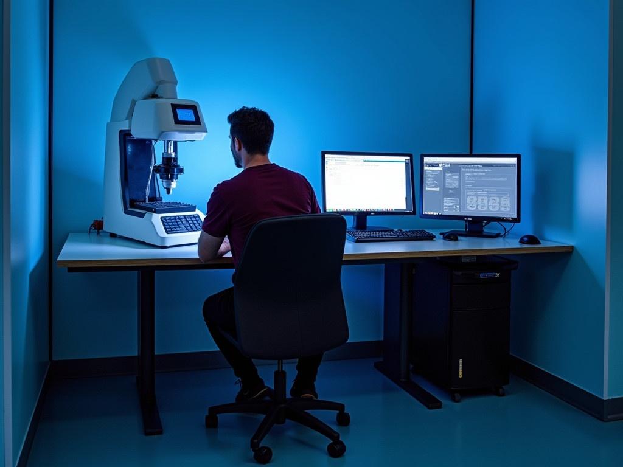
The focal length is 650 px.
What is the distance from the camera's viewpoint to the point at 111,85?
3.12m

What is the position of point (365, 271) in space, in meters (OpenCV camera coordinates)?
(0.30, 0.21, 3.60)

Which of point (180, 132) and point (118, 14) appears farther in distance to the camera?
point (118, 14)

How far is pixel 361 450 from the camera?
2383 millimetres

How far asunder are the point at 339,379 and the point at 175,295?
3.05ft

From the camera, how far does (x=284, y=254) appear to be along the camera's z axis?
212 centimetres

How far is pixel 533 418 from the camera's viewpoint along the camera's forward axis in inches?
107

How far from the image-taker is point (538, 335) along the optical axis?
312cm

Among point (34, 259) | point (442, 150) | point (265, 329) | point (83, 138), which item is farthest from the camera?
point (442, 150)

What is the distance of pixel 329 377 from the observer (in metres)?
3.23

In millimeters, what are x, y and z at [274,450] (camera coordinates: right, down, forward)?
(-135, 800, 2387)

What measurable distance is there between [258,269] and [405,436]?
940 mm

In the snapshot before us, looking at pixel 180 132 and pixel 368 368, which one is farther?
pixel 368 368

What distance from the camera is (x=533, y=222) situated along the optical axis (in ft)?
10.4

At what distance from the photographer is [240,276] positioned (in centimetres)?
215

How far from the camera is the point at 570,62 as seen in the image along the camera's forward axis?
2842 mm

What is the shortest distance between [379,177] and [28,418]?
1855 millimetres

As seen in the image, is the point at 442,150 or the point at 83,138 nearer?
the point at 83,138

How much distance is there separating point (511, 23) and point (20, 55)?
232 cm

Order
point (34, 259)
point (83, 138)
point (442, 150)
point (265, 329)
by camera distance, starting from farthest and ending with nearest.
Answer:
point (442, 150), point (83, 138), point (34, 259), point (265, 329)

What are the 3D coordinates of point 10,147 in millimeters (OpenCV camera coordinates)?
(-912, -261, 1967)

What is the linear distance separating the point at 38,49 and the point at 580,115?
2.31 metres

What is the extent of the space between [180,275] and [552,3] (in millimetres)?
2207
